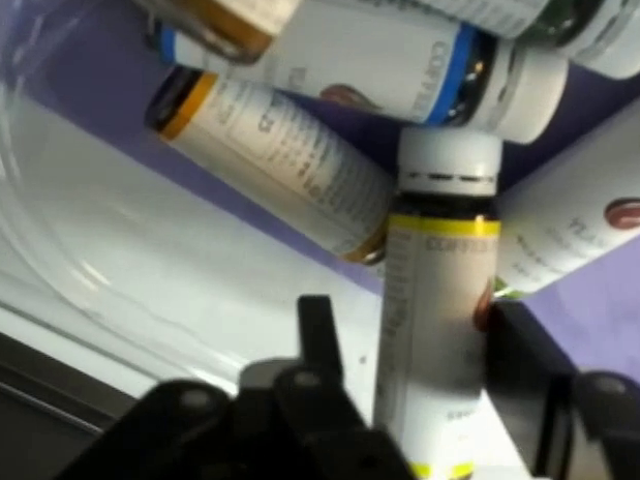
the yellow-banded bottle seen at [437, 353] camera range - 164 mm.
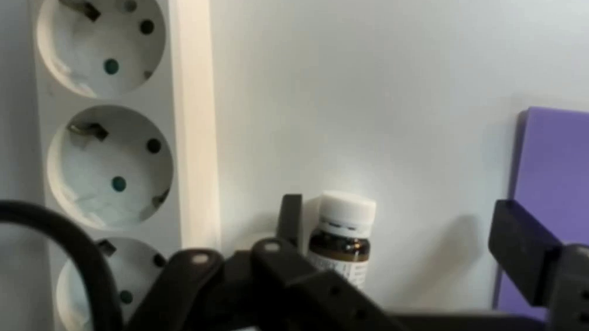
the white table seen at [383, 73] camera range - 171 mm.
